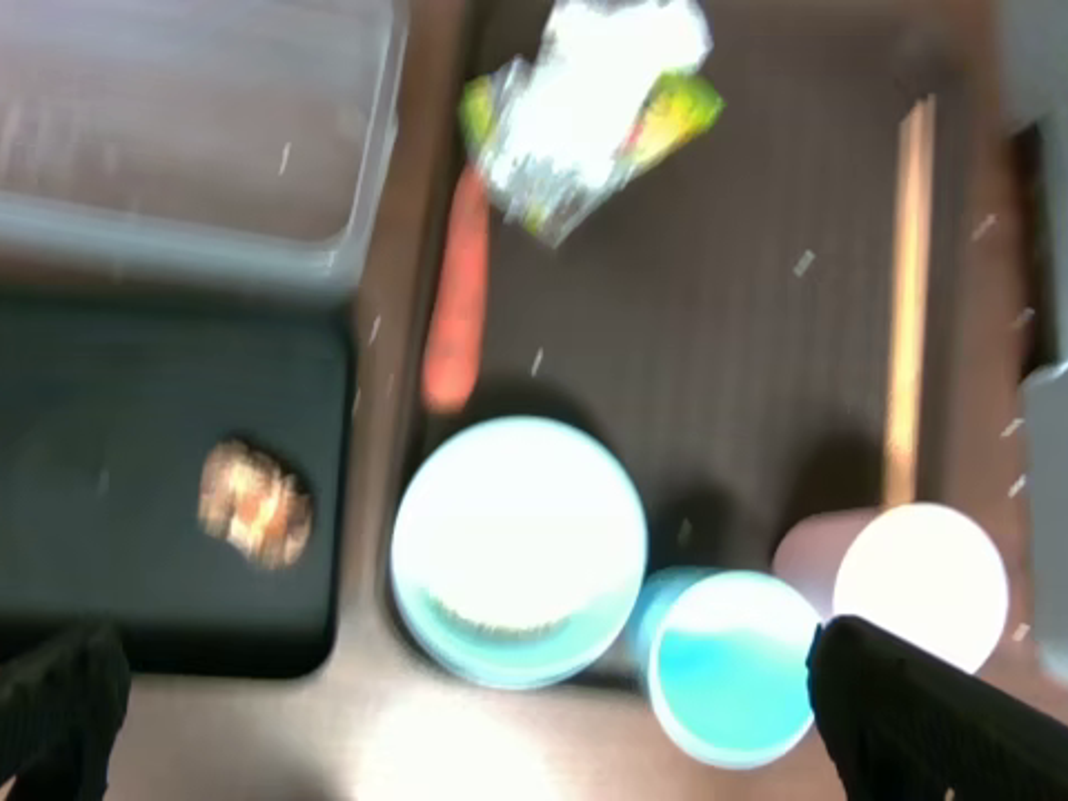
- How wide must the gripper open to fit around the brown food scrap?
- 59 millimetres
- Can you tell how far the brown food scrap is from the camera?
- 364 millimetres
